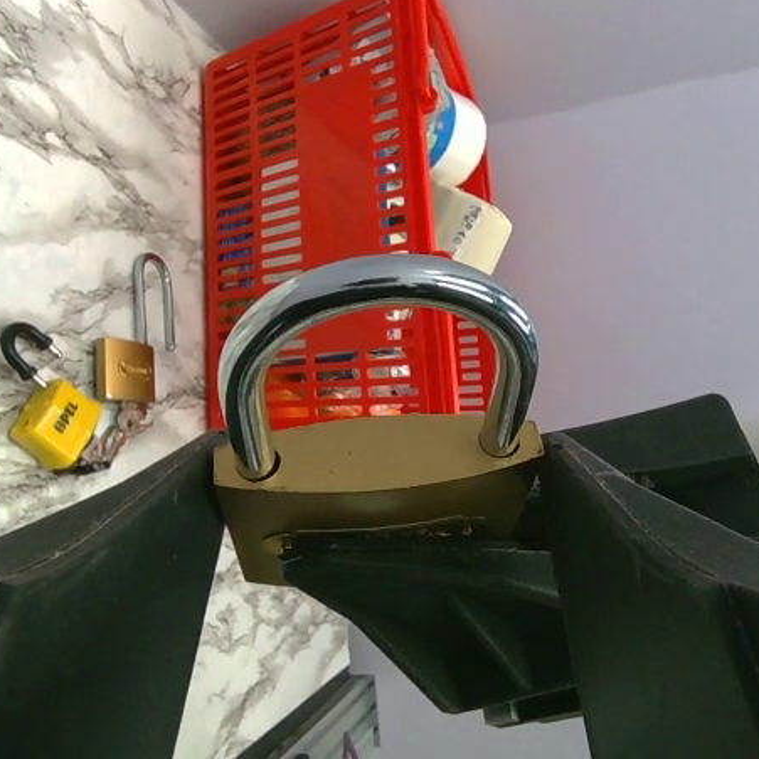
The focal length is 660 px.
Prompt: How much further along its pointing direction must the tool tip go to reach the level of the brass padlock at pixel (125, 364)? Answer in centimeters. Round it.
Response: 23 centimetres

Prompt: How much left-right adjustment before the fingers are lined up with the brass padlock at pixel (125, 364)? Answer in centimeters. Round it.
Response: left by 20 centimetres

